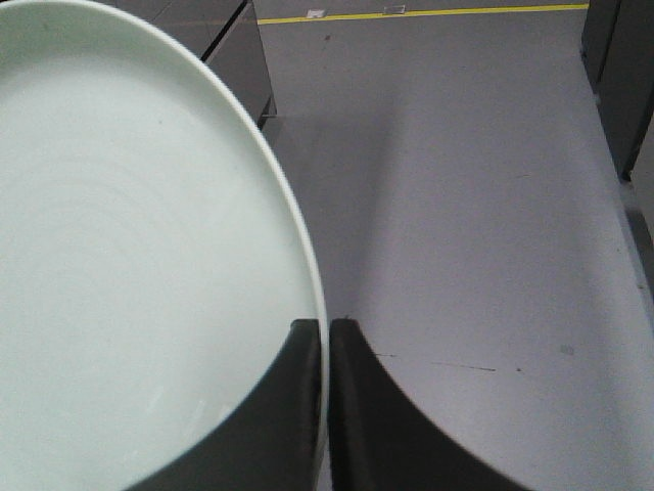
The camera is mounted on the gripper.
- Depth reading at pixel (519, 109)? A rough figure will do. Reply in plain English.
- Judging by eye, pixel (519, 109) is 1.9 m from the camera.
- What's the straight distance from the plate @ (132, 266) over to pixel (519, 109)? A rough figure will do. Reply in plain English.
- The straight-line distance between the plate @ (132, 266) and pixel (519, 109) is 2.0 m.
- Please tell me whether pixel (485, 74) or the plate @ (132, 266) is farther from the camera. Reply in plain English.
- Of the two, pixel (485, 74) and the plate @ (132, 266), the farther is pixel (485, 74).
- Which is farther out, pixel (15, 48) or pixel (440, 101)? Reply in plain English.
- Ranking pixel (15, 48) and pixel (440, 101) by depth, the farther comes out as pixel (440, 101).
- Could you check which is nearer to the camera, pixel (422, 81) or pixel (373, 250)? Reply in plain English.
- Weighing pixel (422, 81) against pixel (373, 250) for camera distance, the nearer is pixel (373, 250).
